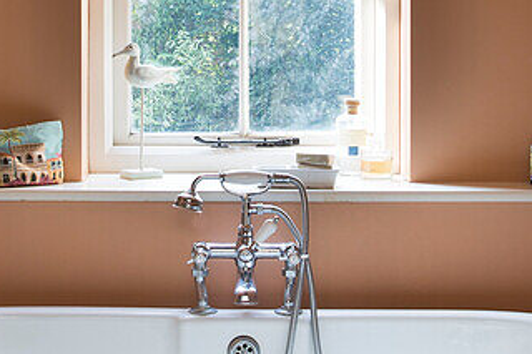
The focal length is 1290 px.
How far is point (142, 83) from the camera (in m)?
3.195
